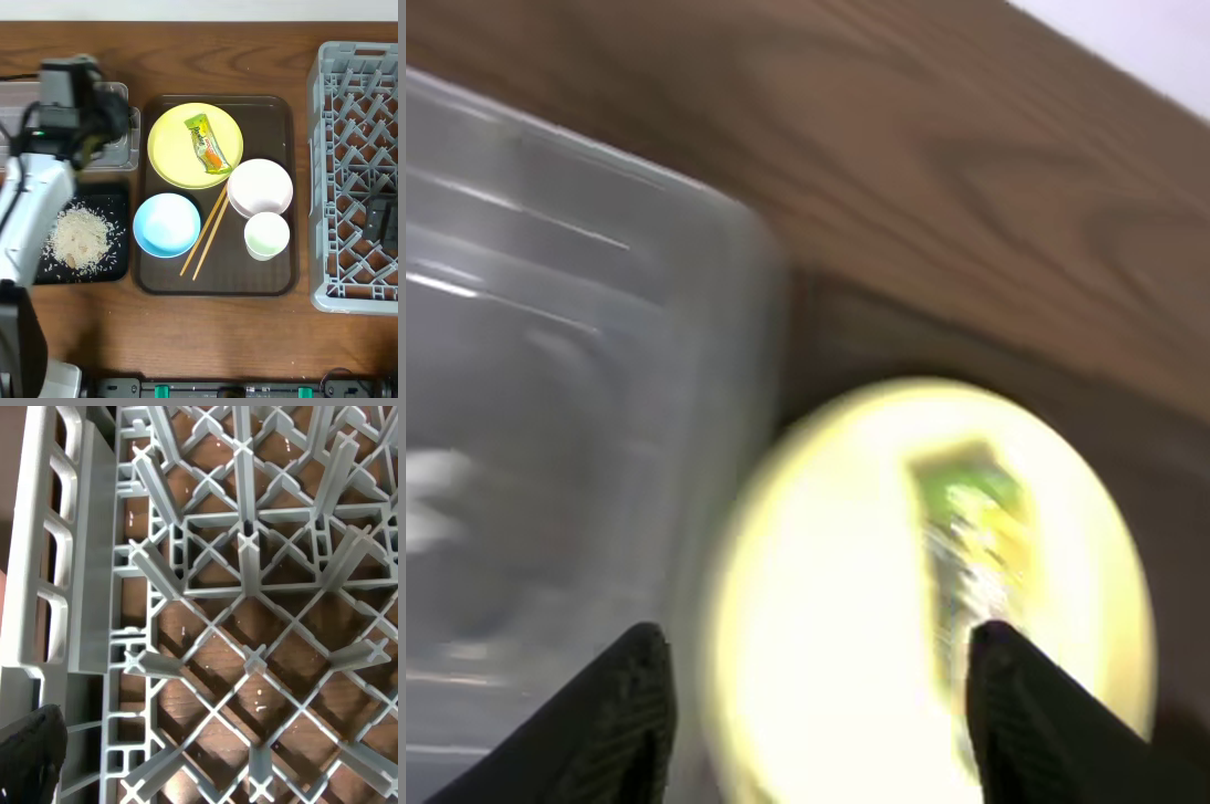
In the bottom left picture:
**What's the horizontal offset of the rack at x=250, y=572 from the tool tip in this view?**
right: 0.007 m

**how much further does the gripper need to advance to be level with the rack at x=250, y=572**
0.112 m

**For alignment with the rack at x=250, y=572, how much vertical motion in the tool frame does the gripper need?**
up: 0.006 m

